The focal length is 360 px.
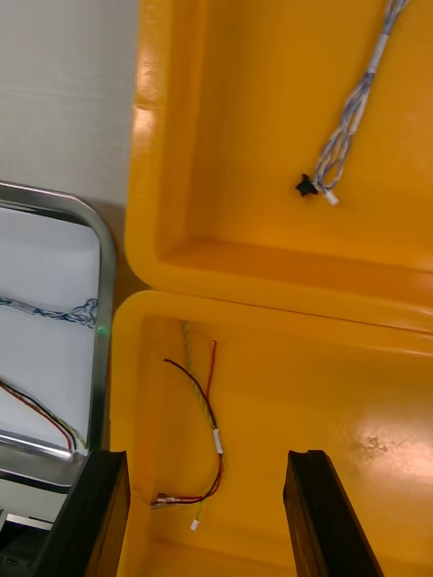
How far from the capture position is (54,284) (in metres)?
0.278

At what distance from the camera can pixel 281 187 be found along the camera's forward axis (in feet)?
0.766

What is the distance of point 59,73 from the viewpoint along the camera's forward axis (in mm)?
232

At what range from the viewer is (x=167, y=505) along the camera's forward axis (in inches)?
12.95

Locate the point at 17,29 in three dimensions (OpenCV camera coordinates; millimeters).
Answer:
(-123, -167, 226)

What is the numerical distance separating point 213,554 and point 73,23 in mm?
452

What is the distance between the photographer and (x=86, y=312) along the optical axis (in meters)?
0.282

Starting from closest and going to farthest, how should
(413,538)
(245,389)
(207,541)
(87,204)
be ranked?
(87,204) → (245,389) → (413,538) → (207,541)

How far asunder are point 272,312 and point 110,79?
0.182 m

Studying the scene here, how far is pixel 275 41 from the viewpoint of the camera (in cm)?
20.9

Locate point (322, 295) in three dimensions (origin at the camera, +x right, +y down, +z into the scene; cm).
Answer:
(6.0, 0.4, 18.8)

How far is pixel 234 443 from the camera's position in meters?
0.301

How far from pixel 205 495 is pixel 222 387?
0.114 metres

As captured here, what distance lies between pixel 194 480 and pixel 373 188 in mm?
282

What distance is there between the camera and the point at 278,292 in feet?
0.623

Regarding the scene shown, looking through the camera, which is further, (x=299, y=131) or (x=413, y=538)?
(x=413, y=538)

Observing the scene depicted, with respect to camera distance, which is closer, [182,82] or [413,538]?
[182,82]

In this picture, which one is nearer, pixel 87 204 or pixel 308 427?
pixel 87 204

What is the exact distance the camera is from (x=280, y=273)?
0.668ft

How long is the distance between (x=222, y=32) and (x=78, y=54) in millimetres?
94

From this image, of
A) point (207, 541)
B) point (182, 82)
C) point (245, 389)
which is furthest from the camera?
point (207, 541)

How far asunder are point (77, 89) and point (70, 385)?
0.229 m

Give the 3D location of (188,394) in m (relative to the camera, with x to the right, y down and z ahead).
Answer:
(-0.017, 0.087, 0.291)
